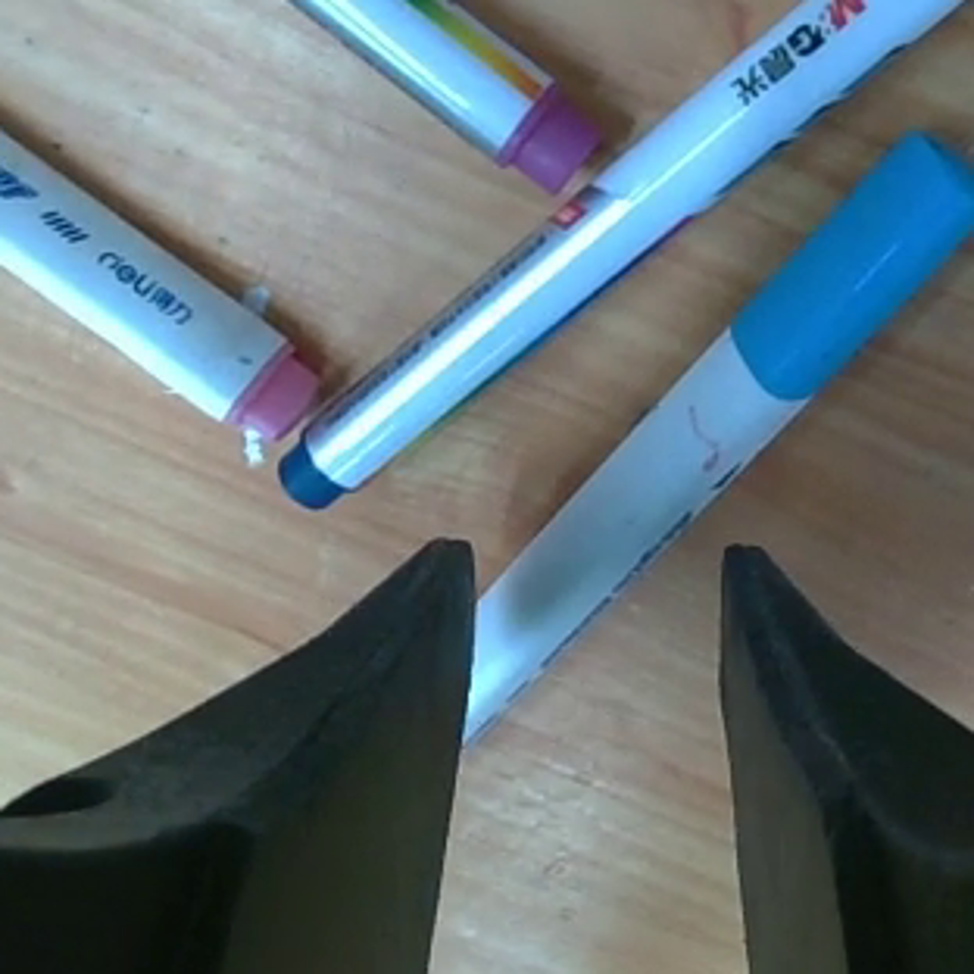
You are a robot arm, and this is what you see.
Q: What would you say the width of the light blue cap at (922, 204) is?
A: 1.2 centimeters
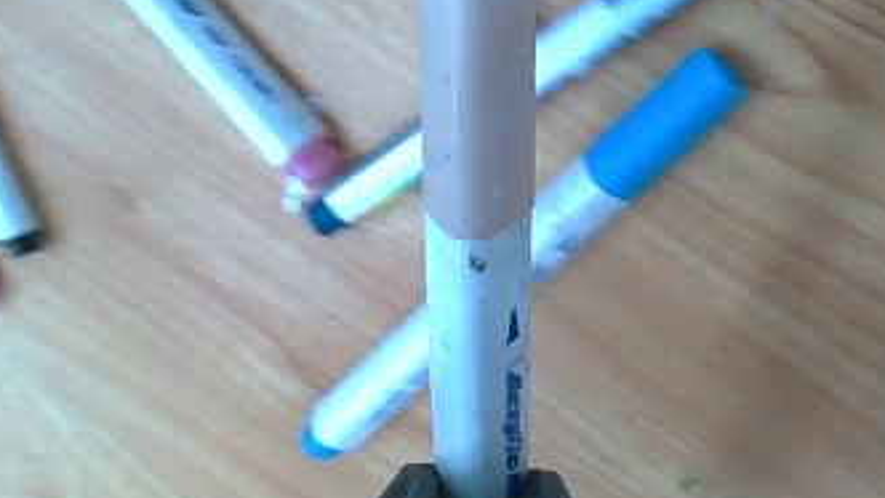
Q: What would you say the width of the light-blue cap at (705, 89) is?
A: 1.2 centimeters
